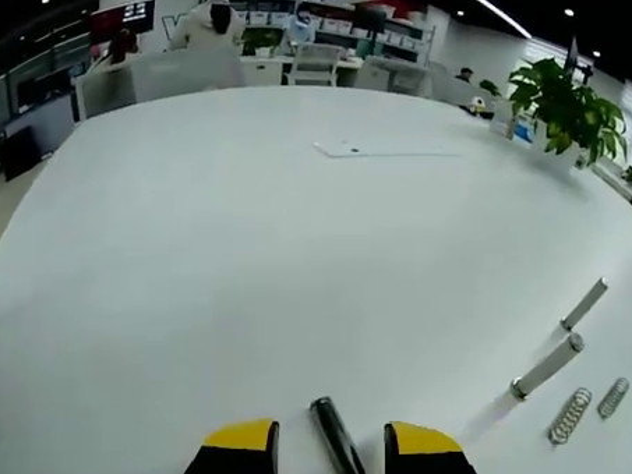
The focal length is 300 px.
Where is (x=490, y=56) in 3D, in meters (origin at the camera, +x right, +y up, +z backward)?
(3.589, 4.189, -4.747)

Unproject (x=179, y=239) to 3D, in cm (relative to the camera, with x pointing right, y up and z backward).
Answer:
(-11.0, 0.2, -22.1)

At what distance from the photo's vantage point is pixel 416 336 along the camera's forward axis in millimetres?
167

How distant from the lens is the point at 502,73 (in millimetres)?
4595

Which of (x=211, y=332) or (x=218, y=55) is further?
(x=218, y=55)

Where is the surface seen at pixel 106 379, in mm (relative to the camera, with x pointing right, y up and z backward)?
(-121, -73, -121)

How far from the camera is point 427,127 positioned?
635mm

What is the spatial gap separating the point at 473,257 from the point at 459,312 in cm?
7.9

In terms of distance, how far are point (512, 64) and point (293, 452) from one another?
6.922m

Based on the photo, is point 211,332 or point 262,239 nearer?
point 211,332

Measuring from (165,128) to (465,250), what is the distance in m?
0.508

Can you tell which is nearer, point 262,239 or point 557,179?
point 262,239

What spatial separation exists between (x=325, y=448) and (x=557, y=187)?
747 millimetres

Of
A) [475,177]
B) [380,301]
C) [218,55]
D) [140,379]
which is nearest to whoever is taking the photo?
[140,379]

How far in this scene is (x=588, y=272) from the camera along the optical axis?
0.261 m

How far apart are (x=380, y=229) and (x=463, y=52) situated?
7.439 meters

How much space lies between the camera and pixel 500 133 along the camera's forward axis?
80.6 centimetres

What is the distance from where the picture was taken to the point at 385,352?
0.515 feet

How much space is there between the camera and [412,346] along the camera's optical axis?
0.161m

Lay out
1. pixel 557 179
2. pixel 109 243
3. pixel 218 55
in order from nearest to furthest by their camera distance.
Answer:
pixel 109 243, pixel 557 179, pixel 218 55

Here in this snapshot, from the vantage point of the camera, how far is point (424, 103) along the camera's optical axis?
39.19 inches

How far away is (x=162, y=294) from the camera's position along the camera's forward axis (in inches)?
6.87

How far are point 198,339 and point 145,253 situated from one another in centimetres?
9.8
